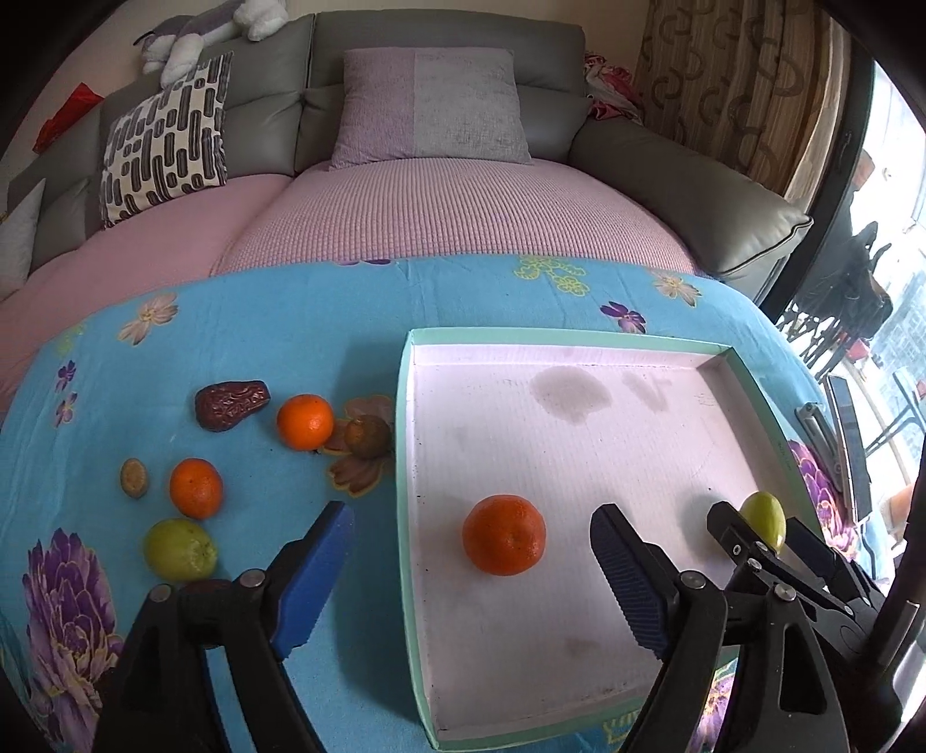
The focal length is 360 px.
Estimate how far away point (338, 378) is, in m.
0.237
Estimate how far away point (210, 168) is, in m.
0.486
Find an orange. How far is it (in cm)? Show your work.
Position in the image: (503, 532)
Opposite edges: (462, 535), (546, 535)
Apparent size = 546 - 462 = 84 px
True size ≈ 3.8 cm
Distance = focal length · true size / apparent size = 360 · 3.8 / 84 = 16.3 cm
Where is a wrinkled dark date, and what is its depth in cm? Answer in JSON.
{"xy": [223, 404], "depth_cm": 19.0}
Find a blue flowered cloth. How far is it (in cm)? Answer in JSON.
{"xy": [284, 336], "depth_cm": 25.5}
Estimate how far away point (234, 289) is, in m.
0.285
